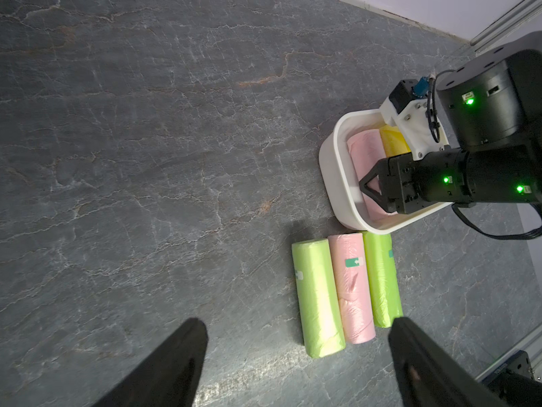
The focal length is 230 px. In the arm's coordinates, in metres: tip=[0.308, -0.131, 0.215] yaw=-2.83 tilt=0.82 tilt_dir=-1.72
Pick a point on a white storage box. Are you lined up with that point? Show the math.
White storage box: at (337, 168)
Going straight down, the gripper lands at: (222, 286)
Gap right in the image ≈ 0.130 m
Gap up in the image ≈ 0.139 m
Image right, in the arm's axes = (cos(yaw), sin(yaw)) = (cos(-2.83), sin(-2.83)) = (-0.952, -0.307)
Image up, in the arm's axes = (-sin(yaw), cos(yaw)) = (0.307, -0.952)
Move = gap right × image right + gap up × image up = 0.130 × (-0.952, -0.307) + 0.139 × (0.307, -0.952) = (-0.081, -0.172) m
Target = tip + move = (0.308, -0.131) + (-0.081, -0.172) = (0.227, -0.303) m
Length of the move = √((-0.081)² + (-0.172)²) = 0.190 m
Lined up (within 0.02 m)? 0.190 ≥ 0.02, so no
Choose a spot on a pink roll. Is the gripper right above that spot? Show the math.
Pink roll: at (346, 245)
Going straight down, the gripper lands at: (222, 286)
Gap right in the image ≈ 0.150 m
Gap up in the image ≈ 0.046 m
Image right, in the arm's axes = (cos(yaw), sin(yaw)) = (cos(-2.83), sin(-2.83)) = (-0.952, -0.307)
Image up, in the arm's axes = (-sin(yaw), cos(yaw)) = (0.307, -0.952)
Move = gap right × image right + gap up × image up = 0.150 × (-0.952, -0.307) + 0.046 × (0.307, -0.952) = (-0.129, -0.090) m
Target = tip + move = (0.308, -0.131) + (-0.129, -0.090) = (0.179, -0.221) m
Length of the move = √((-0.129)² + (-0.090)²) = 0.157 m
Lined up (within 0.02 m)? 0.157 ≥ 0.02, so no
